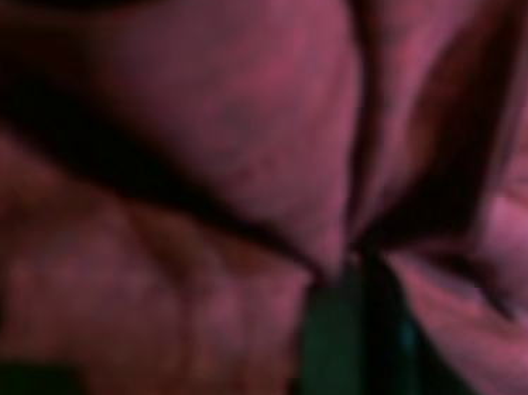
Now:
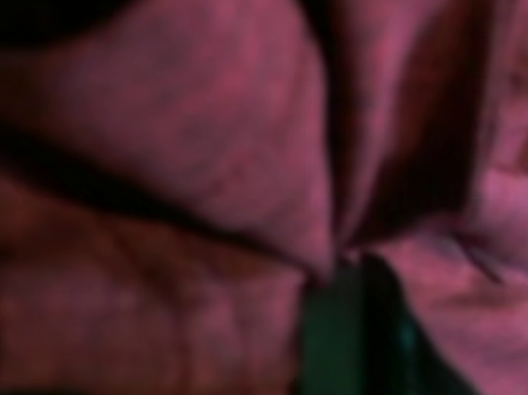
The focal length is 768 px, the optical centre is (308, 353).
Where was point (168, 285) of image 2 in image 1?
moved
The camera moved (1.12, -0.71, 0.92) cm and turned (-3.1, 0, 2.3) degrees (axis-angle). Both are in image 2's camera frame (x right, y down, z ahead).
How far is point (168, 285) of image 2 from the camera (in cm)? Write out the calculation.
Same point in image 1: it moved, so can't triangulate
Estimated depth ≈ 9.2 cm
